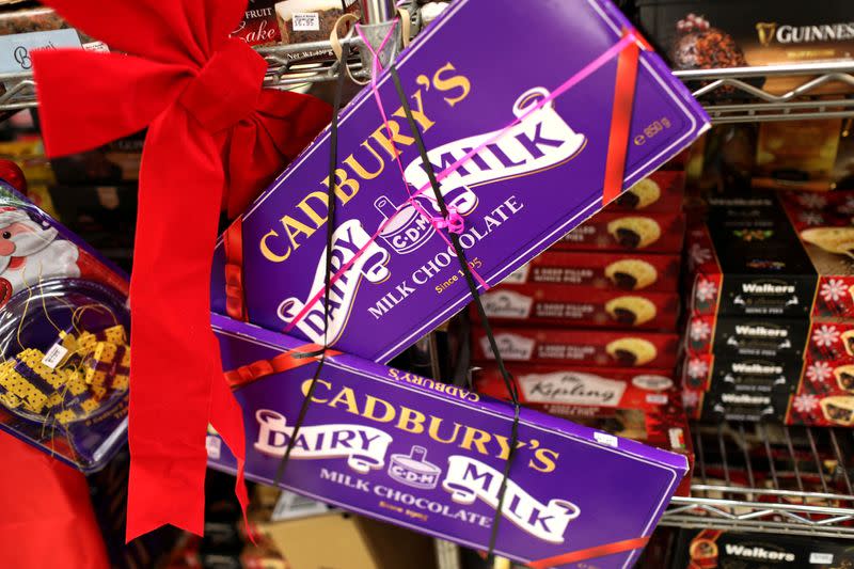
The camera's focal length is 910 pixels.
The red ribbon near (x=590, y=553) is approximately 9 mm in width.
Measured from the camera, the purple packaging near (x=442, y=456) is 705 mm away.
